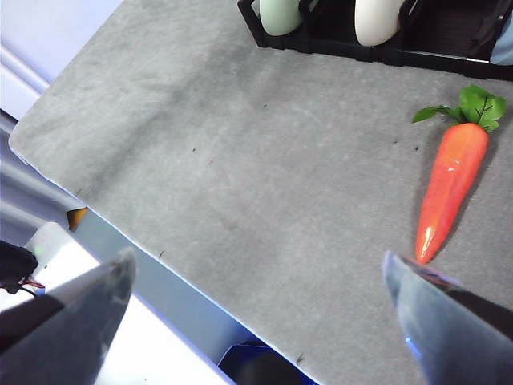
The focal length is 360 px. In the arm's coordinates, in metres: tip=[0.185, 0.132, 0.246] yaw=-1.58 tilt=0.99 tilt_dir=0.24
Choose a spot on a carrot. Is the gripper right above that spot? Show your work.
Carrot: at (449, 188)
Going straight down, the gripper lands at: (352, 358)
Error right in the picture ≈ 0.110 m
Error up in the picture ≈ 0.133 m
Picture right, in the arm's axes = (cos(yaw), sin(yaw)) = (cos(-1.58), sin(-1.58)) = (-0.009, -1.000)
Picture up, in the arm's axes = (-sin(yaw), cos(yaw)) = (1.000, -0.009)
Move = error right × picture right + error up × picture up = 0.110 × (-0.009, -1.000) + 0.133 × (1.000, -0.009) = (0.132, -0.111) m
Target = tip + move = (0.185, 0.132) + (0.132, -0.111) = (0.317, 0.021) m
Length of the move = √(0.132² + (-0.111)²) = 0.172 m
Lined up (within 0.02 m)? 0.172 ≥ 0.02, so no
